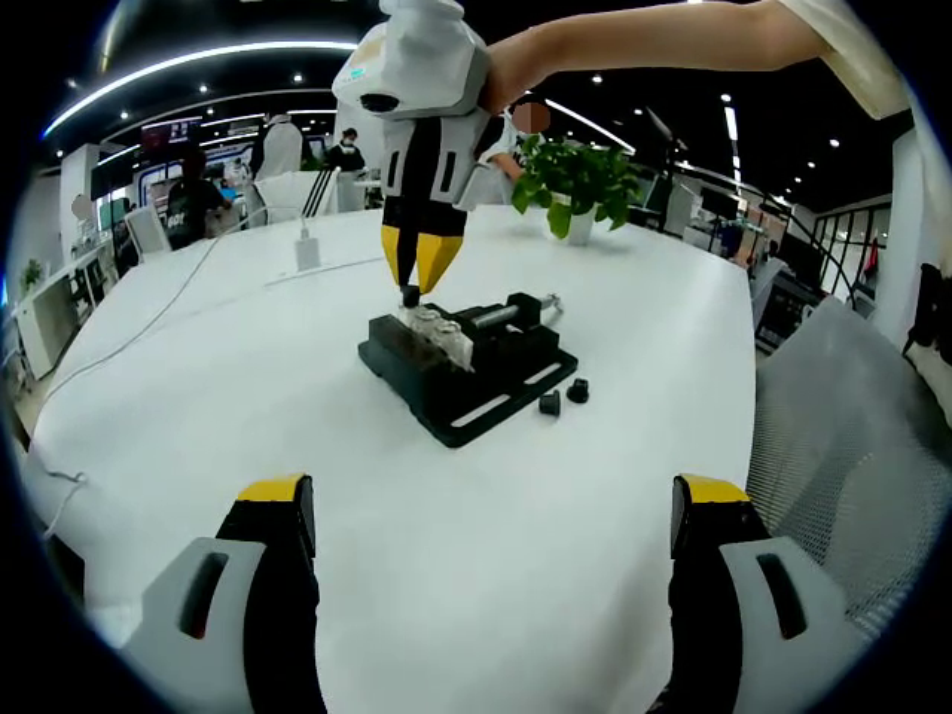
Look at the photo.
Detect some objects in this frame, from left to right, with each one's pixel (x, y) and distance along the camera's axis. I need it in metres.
- black bench vise: [516, 359]; 0.246 m
- green potted plant: [579, 185]; 0.662 m
- computer monitor: [723, 206]; 3.480 m

